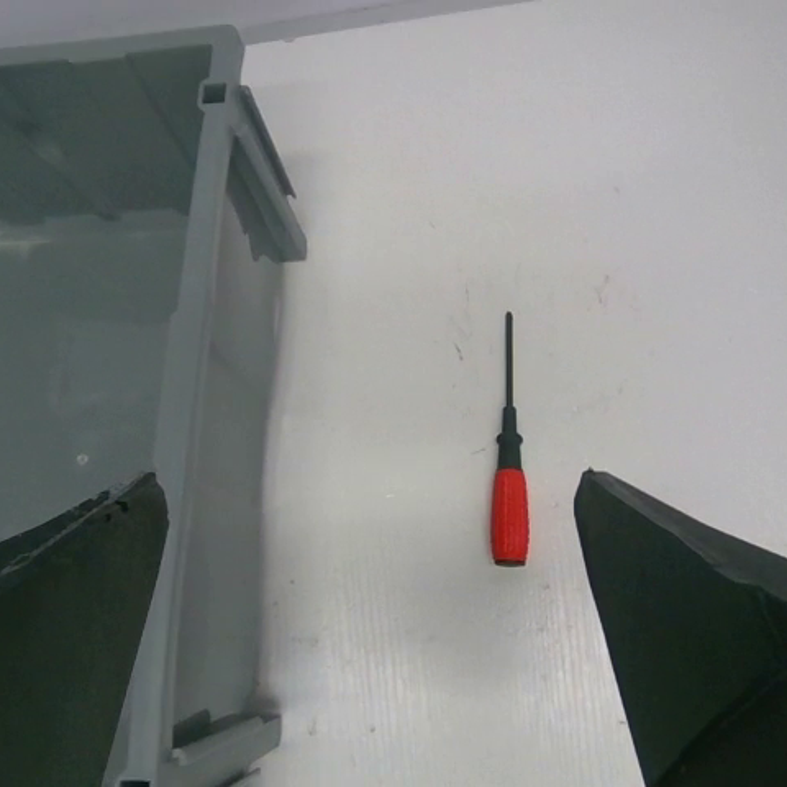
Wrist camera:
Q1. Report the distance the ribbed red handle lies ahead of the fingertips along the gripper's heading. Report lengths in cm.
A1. 14.8

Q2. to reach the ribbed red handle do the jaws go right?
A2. yes

